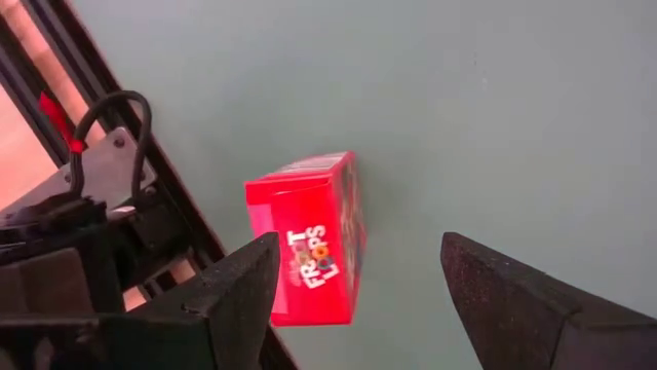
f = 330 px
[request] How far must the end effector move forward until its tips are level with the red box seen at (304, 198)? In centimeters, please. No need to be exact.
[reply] Around 4 cm
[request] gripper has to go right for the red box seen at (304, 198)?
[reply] No
